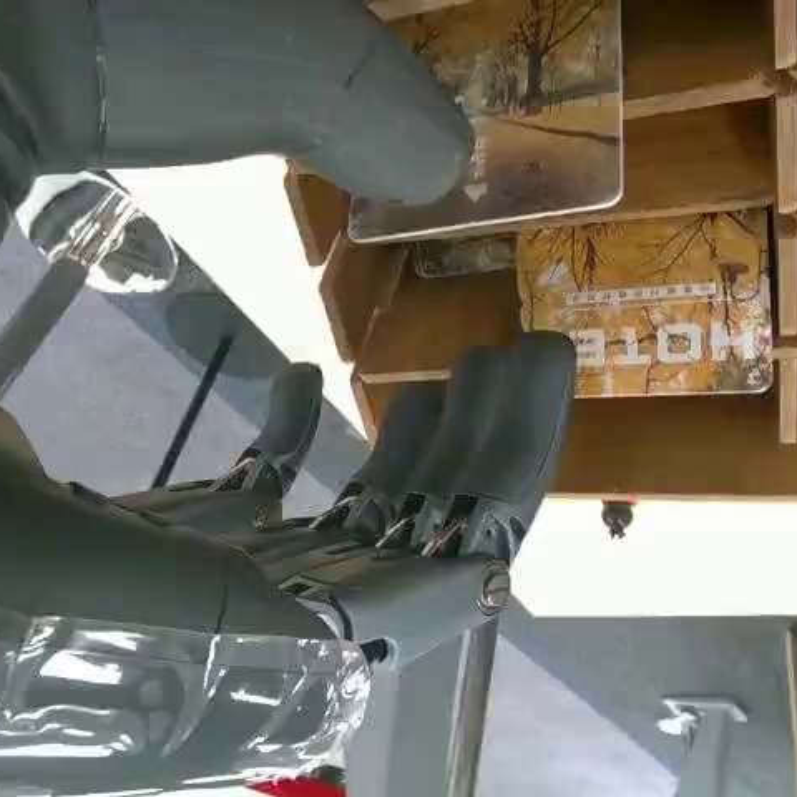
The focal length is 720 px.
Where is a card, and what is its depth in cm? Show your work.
Location: (653, 289)
Opposite edges: (521, 308), (769, 301)
Apparent size = sqrt((769 - 521)**2 + (308 - 301)**2) = 248 px
Real size ~ 5.6 cm
Distance = focal length * real size / apparent size = 720 * 5.6 / 248 = 16.3 cm
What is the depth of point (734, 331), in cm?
16.2
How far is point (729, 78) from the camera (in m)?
0.135
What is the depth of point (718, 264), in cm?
16.2
